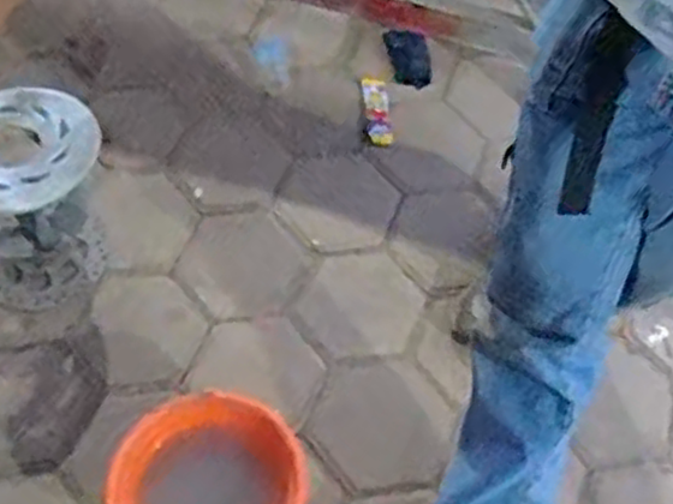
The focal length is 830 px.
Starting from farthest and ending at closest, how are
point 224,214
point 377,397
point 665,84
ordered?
point 224,214 → point 377,397 → point 665,84

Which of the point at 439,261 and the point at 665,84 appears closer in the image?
the point at 665,84

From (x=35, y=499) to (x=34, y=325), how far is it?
0.866 ft

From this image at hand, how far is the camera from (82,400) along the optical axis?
48.12 inches

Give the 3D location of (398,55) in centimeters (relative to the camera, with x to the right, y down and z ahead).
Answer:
(11.3, -35.8, 151.5)

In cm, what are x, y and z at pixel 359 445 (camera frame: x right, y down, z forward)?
(3.4, 27.9, 119.2)

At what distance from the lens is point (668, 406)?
125.1 cm

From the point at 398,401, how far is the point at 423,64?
2.079 ft

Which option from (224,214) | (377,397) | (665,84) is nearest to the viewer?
(665,84)

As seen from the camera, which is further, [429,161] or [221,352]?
[429,161]

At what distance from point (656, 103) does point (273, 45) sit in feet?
3.230

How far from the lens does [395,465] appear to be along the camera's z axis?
117.6 centimetres

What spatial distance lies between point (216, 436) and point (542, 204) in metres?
0.555

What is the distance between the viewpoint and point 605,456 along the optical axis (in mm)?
1216

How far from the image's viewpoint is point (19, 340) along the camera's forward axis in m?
1.253

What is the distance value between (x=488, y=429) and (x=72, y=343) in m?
0.653

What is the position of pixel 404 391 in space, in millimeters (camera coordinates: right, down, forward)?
(100, 207, 1229)

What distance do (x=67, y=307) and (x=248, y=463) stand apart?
41.7 centimetres

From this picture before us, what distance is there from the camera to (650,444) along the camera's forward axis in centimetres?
122.5

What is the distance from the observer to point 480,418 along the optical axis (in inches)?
37.70

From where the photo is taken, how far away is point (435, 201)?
4.485ft

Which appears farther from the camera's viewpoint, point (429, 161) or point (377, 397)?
point (429, 161)

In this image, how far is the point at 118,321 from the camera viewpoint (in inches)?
50.15
